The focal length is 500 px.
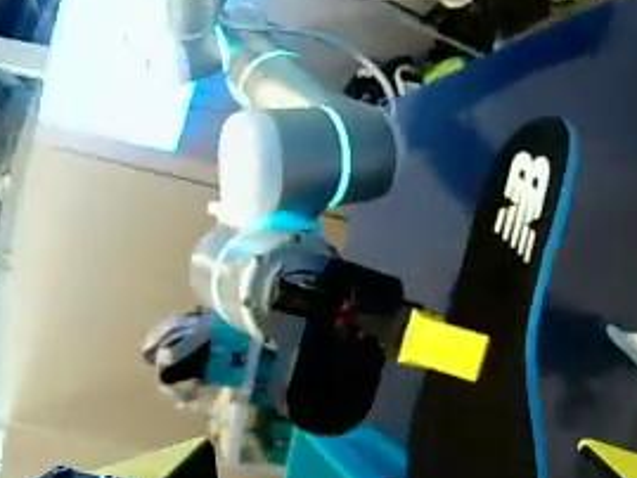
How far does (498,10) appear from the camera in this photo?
187.1 centimetres

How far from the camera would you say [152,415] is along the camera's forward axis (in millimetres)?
2519

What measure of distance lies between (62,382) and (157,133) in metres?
1.412

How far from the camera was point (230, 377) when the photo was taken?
2021 millimetres

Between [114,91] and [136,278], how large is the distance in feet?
3.122

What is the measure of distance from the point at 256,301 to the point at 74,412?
2.574m

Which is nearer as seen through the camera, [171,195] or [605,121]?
[605,121]

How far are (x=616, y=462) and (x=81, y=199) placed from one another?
250.9cm

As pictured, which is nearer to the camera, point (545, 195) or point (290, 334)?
point (545, 195)

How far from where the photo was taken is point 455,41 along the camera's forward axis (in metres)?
2.082

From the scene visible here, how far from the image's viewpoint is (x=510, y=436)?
184 mm

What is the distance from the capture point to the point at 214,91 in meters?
2.202

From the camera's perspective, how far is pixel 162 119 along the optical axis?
199.0cm

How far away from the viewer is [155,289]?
7.958ft

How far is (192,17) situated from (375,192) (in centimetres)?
34.6

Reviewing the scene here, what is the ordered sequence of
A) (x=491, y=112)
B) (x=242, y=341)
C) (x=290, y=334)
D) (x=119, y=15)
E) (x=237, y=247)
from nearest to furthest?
(x=290, y=334), (x=237, y=247), (x=491, y=112), (x=119, y=15), (x=242, y=341)

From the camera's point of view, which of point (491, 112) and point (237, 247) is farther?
point (491, 112)

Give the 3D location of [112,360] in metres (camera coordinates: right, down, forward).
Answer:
(-1.097, 0.617, 2.423)

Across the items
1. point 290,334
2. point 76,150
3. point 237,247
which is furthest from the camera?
point 76,150

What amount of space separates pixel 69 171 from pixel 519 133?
7.821 ft

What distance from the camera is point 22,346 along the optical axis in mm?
2280

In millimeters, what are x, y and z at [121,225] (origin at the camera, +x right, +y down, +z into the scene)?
(-969, -69, 2330)

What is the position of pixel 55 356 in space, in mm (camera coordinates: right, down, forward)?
(-1407, 588, 2338)
